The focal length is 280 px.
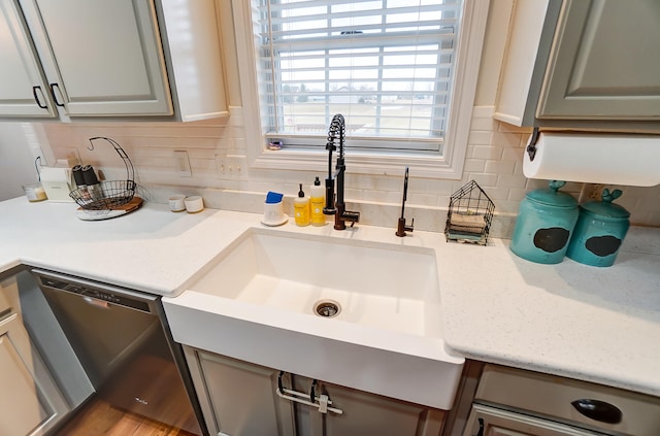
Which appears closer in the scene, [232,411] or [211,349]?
[211,349]

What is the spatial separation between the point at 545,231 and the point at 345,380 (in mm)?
824

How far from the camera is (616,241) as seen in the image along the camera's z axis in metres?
0.94

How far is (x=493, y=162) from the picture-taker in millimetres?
1117

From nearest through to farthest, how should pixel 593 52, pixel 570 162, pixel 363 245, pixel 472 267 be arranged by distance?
1. pixel 593 52
2. pixel 570 162
3. pixel 472 267
4. pixel 363 245

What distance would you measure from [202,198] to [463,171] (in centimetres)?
127

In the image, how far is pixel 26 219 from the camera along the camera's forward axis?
139cm

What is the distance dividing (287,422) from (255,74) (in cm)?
137

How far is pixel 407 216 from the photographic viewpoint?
1249 millimetres

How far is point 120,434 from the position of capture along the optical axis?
1397mm

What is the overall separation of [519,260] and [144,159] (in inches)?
72.5

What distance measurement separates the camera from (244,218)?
1412 millimetres

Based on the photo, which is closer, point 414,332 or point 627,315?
point 627,315

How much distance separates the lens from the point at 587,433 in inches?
28.1

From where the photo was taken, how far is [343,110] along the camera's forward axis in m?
1.27

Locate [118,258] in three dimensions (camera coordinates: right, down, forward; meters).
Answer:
(-0.79, 0.15, 1.06)

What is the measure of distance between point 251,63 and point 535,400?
149 centimetres

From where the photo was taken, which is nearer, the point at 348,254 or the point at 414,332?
the point at 414,332

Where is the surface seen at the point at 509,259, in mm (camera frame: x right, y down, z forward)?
(661, 152, 1042)

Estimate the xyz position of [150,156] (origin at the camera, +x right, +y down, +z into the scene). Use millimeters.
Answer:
(-972, -334, 1531)

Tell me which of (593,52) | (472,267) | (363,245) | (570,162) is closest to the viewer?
(593,52)

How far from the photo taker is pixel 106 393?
133 centimetres

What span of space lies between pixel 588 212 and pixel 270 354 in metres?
1.14
